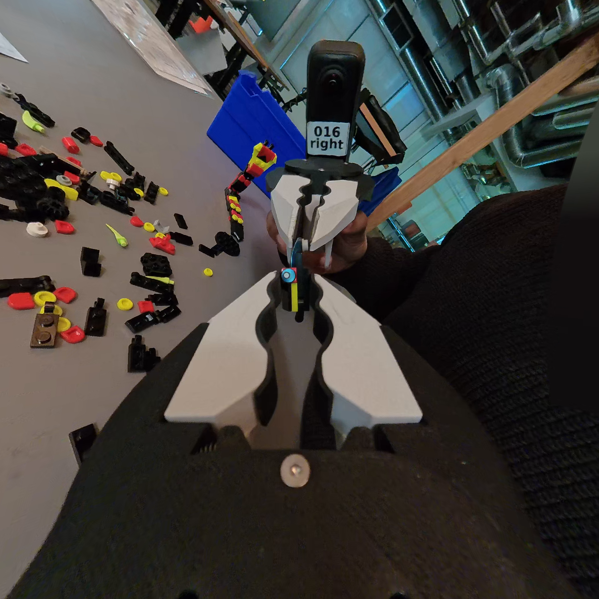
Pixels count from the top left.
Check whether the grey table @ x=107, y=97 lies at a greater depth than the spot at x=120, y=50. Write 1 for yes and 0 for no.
0
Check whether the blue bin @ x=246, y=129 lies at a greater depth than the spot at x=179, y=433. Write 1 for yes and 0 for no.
1
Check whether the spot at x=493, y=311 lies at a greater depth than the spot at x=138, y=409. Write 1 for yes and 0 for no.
1
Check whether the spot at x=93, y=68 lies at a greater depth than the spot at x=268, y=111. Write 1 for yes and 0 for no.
0
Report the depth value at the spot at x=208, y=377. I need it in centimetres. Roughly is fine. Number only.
7
